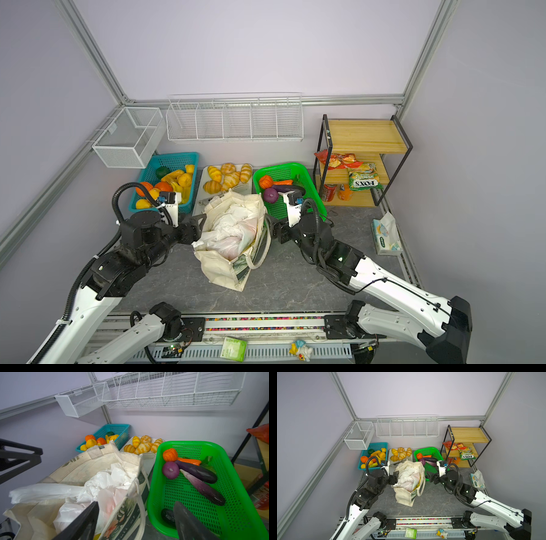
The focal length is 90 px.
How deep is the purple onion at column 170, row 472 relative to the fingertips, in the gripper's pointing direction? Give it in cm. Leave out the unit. 26.9
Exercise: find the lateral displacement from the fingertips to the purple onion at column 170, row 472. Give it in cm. 15.5 to the right
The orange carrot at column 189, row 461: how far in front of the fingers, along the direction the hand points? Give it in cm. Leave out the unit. 32.1
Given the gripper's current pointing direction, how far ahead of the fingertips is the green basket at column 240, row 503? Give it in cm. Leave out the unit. 10.2
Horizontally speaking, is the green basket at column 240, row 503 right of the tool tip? yes
